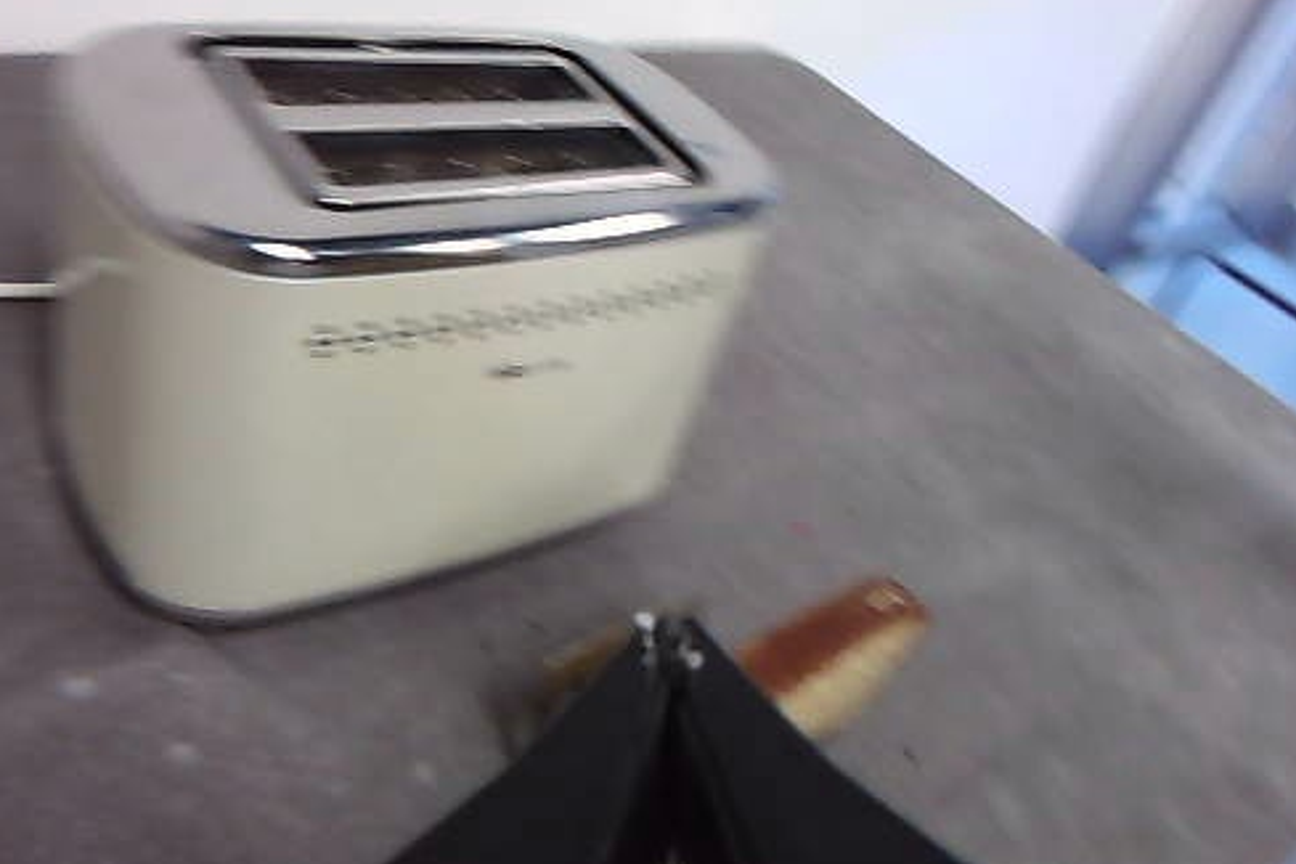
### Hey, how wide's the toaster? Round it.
About 25 cm

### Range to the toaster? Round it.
About 37 cm

